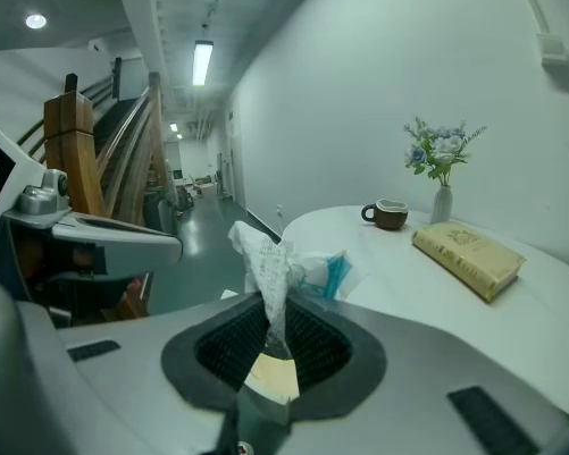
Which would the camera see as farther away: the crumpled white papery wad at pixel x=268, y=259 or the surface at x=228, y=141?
The surface at x=228, y=141.

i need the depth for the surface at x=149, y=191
Approximately 1.520 metres.

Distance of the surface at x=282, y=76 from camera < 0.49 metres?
No.

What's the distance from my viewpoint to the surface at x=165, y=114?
Approximately 2.863 metres.

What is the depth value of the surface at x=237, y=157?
Approximately 2.730 metres.

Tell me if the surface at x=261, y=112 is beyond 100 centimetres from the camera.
Yes.

